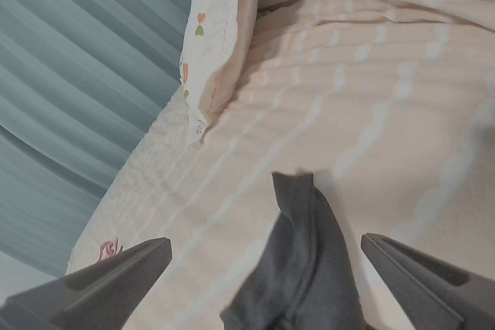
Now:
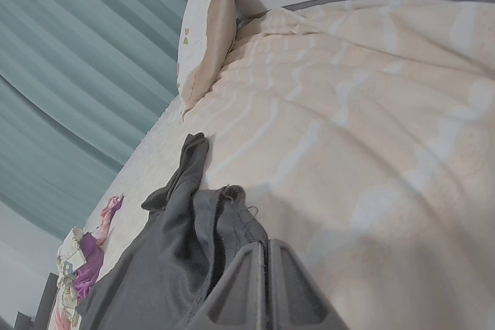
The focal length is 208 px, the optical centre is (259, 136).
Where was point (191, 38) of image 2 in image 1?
[208, 27]
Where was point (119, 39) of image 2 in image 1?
[94, 45]
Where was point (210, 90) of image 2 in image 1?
[235, 99]
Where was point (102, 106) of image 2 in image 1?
[78, 124]
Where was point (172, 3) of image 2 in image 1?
[155, 2]
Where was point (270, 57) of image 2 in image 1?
[361, 50]
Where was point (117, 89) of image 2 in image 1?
[94, 102]
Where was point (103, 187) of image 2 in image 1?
[85, 215]
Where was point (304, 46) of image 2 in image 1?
[429, 38]
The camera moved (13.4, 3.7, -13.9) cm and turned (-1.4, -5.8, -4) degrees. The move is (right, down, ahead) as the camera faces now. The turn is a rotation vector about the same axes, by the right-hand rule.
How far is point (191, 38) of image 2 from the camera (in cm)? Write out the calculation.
Same point in image 1: (208, 27)
Lens distortion: too large to triangulate
Depth: about 49.1 cm
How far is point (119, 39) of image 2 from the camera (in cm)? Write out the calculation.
Same point in image 1: (94, 45)
Lens distortion: too large to triangulate
Depth: about 121.2 cm
